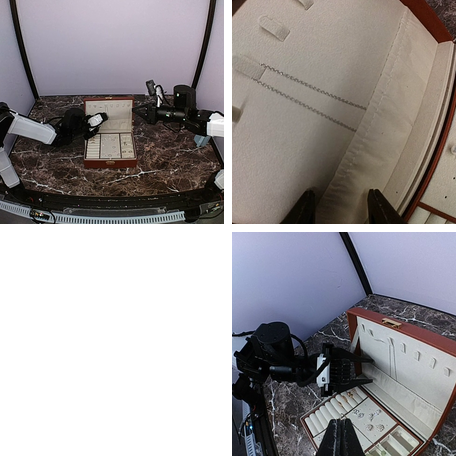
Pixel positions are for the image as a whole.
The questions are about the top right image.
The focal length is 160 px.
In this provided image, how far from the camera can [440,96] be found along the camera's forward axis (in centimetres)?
11.9

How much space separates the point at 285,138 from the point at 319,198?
4.7 centimetres

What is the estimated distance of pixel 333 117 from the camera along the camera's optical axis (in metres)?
0.093

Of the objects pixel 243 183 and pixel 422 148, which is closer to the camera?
pixel 243 183

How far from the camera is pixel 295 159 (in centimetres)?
8.4

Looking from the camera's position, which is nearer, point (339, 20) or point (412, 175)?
point (339, 20)

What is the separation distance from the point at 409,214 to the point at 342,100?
0.096 metres

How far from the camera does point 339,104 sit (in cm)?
9.4

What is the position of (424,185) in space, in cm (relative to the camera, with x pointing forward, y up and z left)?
(9.8, -5.3, -5.9)

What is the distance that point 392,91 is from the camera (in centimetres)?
11.2

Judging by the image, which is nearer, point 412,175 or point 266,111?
point 266,111

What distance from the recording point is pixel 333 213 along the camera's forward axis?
99 millimetres

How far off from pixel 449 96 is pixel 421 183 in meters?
0.075

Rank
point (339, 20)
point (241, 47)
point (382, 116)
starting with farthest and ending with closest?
1. point (382, 116)
2. point (339, 20)
3. point (241, 47)

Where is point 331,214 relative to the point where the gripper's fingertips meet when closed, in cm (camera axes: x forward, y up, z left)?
(0.6, -1.9, 0.7)

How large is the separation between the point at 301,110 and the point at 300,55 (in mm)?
30

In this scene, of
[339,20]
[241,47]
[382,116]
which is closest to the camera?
[241,47]

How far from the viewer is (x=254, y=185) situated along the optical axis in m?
0.073

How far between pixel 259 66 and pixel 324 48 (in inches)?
1.48

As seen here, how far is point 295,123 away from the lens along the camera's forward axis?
0.082 metres

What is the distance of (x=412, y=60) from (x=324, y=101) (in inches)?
3.37

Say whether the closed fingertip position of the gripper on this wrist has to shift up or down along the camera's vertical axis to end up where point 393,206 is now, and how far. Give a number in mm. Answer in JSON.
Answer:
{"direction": "down", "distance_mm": 18}

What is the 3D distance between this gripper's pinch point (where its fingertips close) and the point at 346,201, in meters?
0.014

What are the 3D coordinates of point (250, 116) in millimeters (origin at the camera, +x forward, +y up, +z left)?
(70, -2, 46)

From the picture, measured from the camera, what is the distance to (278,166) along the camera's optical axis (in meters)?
0.079

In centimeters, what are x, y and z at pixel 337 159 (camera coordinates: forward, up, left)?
(9.7, -2.9, 0.4)

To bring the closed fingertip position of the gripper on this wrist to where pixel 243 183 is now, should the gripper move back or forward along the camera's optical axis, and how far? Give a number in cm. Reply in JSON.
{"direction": "back", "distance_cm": 2.3}
